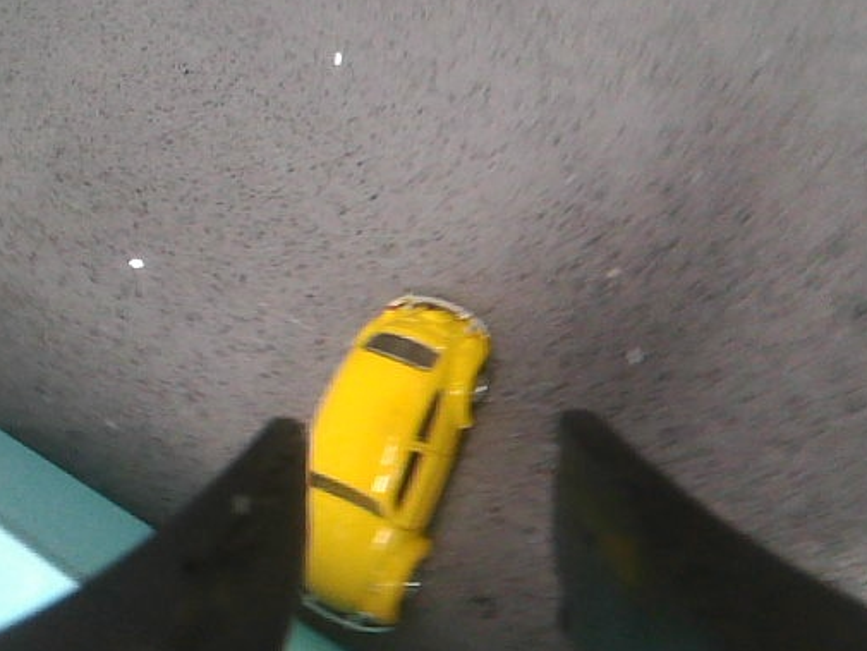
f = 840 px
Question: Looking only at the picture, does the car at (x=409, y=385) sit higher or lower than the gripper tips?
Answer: higher

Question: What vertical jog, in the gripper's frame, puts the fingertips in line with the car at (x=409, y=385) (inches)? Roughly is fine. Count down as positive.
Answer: 2

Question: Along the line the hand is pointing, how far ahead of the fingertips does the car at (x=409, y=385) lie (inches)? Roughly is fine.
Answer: 6

